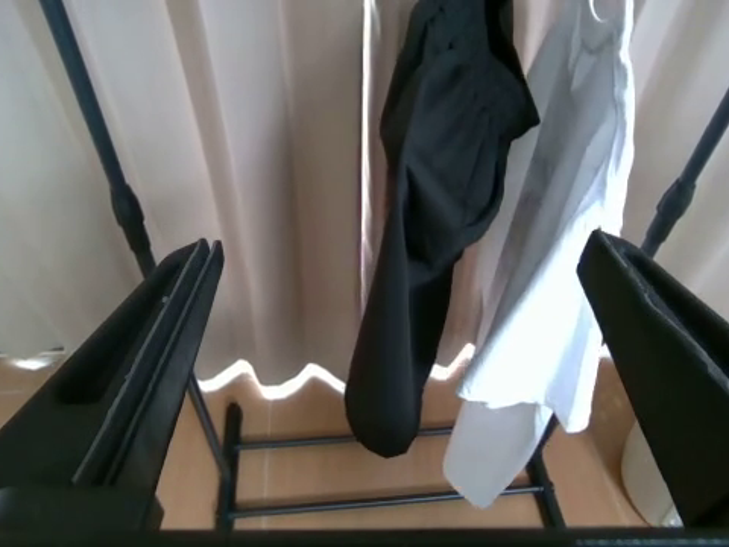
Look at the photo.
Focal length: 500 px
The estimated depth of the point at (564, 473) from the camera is 1.2 m.
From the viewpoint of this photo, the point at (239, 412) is 1.3 m away.
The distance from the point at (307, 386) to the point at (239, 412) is 0.2 m.
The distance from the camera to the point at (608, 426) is 1.3 m.
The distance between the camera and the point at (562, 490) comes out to 1.2 m.
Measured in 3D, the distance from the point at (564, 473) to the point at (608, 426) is 0.2 m.
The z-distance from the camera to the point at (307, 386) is 1.4 m.
